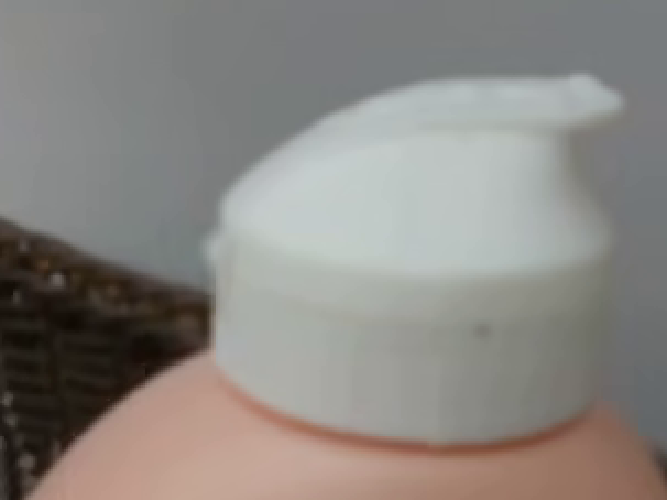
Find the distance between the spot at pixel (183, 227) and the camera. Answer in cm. 46.6 cm.
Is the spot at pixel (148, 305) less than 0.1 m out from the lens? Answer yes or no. No.
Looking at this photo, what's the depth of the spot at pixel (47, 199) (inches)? 19.4 in.
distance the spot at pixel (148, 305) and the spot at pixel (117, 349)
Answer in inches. 0.7 in.
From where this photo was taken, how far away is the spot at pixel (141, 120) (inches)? 17.3 in.
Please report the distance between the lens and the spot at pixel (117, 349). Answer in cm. 32.7 cm.
